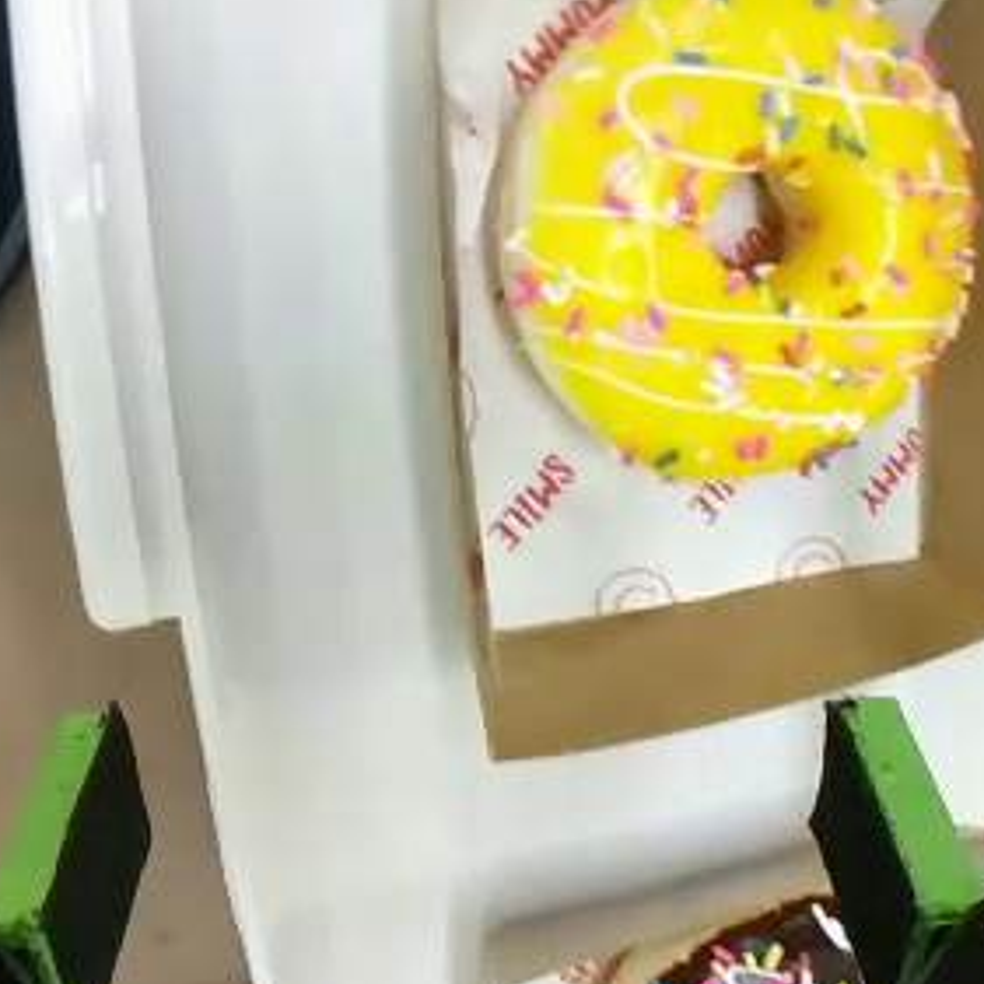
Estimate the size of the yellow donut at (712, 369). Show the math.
Real span ≈ 9.2 cm
Opposite edges: (543, 376), (934, 63)
Span in the image = √((934 - 543)² + (376 - 63)²) = 501 px
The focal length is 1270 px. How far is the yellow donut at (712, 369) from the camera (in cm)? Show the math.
Depth = focal length × real span / span in the image = 1270 × 9.2 / 501 = 23.3 cm
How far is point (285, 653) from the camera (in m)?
0.230
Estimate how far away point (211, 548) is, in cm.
22.0
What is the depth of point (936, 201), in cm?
22.2
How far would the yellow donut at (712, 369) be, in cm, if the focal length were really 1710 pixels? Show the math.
Depth = focal length × real span / span in the image = 1710 × 9.2 / 501 = 31.4 cm
